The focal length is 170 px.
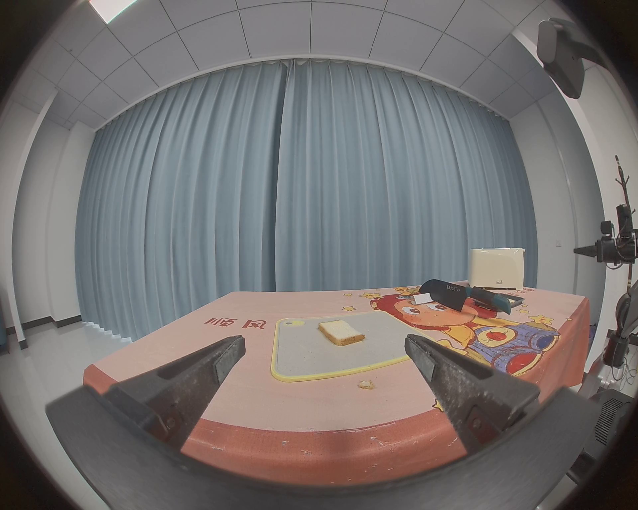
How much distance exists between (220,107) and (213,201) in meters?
0.946

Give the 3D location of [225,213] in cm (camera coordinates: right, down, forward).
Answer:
(-67.2, -29.9, 114.4)

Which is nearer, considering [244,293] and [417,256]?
[244,293]

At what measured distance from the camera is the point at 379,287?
47.48 inches

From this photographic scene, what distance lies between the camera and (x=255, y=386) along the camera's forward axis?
0.167 meters

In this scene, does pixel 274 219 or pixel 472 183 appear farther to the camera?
pixel 472 183

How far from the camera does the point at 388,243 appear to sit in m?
1.201

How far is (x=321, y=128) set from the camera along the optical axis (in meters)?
1.178

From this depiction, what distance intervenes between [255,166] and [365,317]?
1239 millimetres

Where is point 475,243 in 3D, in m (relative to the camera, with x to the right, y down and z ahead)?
(1.447, -0.110, 1.260)

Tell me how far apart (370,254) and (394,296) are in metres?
0.673

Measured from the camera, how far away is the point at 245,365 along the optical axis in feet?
0.680

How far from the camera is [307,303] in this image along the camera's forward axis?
0.522m

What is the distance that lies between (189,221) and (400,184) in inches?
64.61

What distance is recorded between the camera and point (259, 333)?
31.2cm

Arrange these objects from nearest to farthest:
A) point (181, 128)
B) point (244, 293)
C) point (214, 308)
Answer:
1. point (214, 308)
2. point (244, 293)
3. point (181, 128)

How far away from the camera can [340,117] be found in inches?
46.72

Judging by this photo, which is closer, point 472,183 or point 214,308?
point 214,308

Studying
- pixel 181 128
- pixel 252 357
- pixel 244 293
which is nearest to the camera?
pixel 252 357

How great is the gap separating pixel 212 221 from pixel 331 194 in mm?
881

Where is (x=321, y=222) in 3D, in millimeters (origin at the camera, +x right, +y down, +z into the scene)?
(21, -223, 1194)

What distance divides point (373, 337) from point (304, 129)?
143.8 cm

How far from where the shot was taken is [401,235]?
122.5cm
